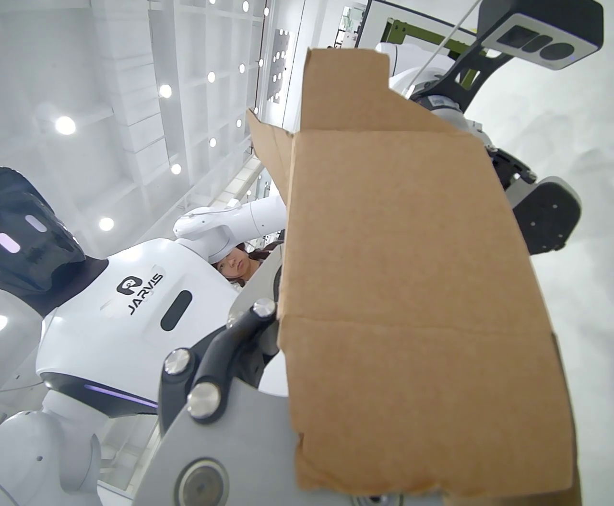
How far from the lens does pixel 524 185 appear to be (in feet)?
0.489

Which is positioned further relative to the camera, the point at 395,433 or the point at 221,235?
the point at 221,235

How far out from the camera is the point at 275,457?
4.8 centimetres

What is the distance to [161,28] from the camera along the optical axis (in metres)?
3.773

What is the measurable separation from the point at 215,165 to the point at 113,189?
268.1cm

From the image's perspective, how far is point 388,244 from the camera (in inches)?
2.80

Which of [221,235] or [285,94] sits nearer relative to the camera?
[221,235]

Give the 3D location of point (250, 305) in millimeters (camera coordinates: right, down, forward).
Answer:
(-20, 26, 90)

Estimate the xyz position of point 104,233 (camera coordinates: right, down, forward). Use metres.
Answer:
(-3.621, -0.133, 4.080)

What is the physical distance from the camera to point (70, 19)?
2.698 metres

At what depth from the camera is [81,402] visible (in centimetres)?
28.8

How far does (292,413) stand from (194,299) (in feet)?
1.246

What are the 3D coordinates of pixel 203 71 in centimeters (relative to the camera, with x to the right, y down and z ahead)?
(-213.4, -377.0, 489.8)

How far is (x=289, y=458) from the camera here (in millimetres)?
48

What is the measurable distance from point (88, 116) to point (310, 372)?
518.4 centimetres

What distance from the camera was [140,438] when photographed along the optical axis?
14.188 ft

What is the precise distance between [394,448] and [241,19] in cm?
757.9

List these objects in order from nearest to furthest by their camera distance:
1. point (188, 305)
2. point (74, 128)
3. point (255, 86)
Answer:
point (188, 305) → point (74, 128) → point (255, 86)

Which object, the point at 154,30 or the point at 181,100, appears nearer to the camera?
the point at 154,30

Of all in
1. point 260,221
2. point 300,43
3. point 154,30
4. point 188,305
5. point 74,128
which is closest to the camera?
point 188,305

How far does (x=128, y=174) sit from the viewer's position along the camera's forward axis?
432.5cm

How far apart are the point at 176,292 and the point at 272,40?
805.8 centimetres

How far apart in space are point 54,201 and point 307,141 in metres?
5.001
